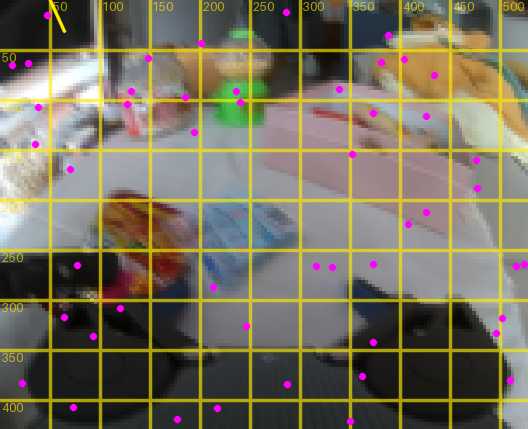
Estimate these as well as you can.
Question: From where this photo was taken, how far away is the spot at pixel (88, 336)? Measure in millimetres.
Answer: 51

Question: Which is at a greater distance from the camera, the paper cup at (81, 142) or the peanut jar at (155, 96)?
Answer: paper cup

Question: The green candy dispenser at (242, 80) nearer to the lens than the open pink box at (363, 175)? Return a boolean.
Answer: false

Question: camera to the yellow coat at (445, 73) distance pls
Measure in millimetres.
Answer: 566

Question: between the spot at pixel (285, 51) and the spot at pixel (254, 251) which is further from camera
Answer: spot at pixel (285, 51)

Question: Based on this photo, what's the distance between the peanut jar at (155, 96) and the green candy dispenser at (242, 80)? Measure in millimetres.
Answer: 131

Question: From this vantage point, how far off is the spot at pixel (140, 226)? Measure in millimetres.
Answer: 160

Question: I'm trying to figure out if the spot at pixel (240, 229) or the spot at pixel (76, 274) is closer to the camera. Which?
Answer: spot at pixel (76, 274)

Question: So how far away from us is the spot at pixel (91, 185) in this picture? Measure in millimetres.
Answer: 250

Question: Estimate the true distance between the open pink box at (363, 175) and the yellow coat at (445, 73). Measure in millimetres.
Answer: 811

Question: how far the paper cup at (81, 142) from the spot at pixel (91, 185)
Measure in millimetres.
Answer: 254

